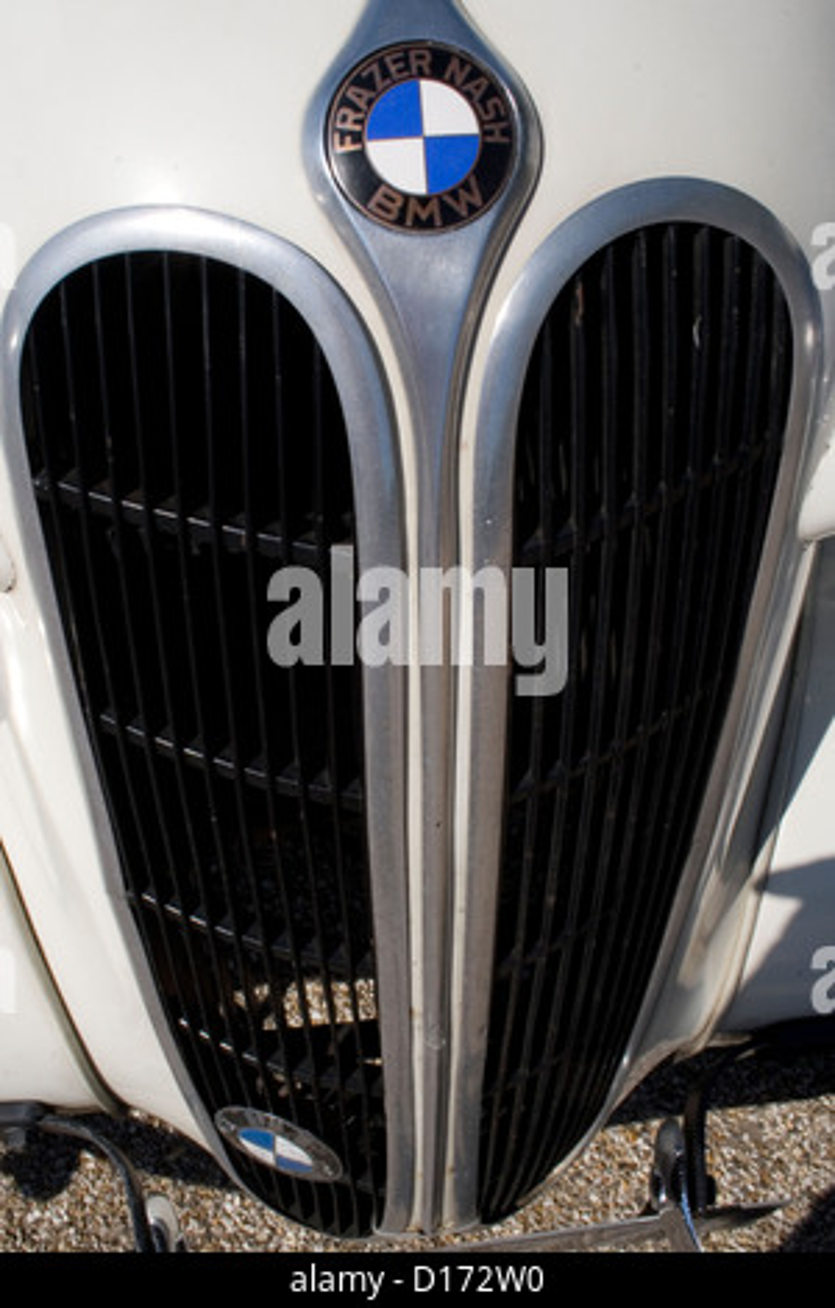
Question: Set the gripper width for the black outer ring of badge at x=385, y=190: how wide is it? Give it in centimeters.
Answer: 8.2

